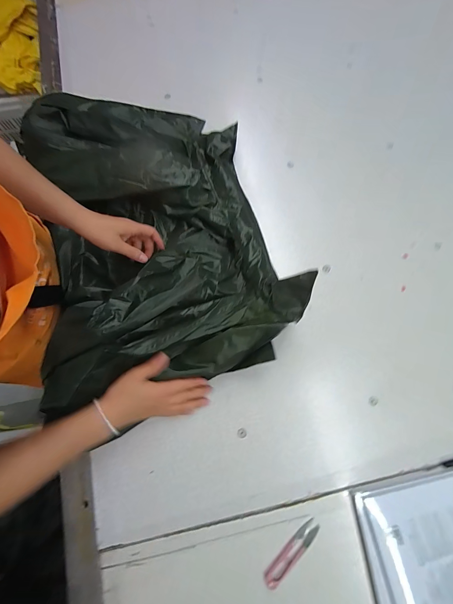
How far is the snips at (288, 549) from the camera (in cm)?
39.8
